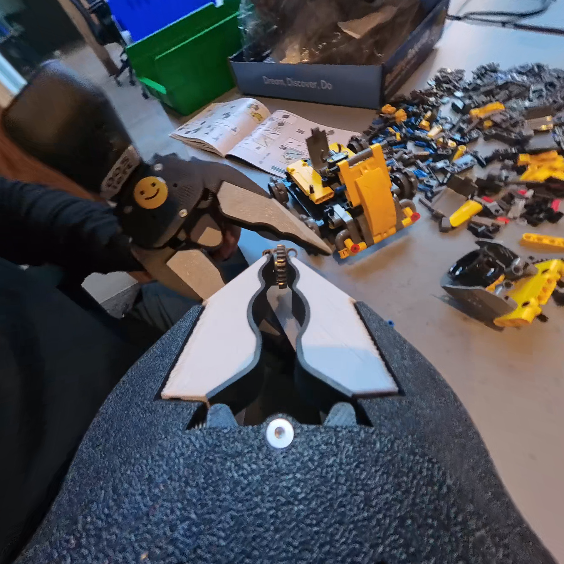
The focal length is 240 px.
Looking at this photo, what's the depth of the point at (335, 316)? 3.5 in
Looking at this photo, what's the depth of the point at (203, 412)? 2.4 in
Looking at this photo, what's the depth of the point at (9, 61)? 148.5 in
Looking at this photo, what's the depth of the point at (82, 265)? 12.7 in
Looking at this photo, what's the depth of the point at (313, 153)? 10.4 in
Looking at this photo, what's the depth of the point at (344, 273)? 9.4 in
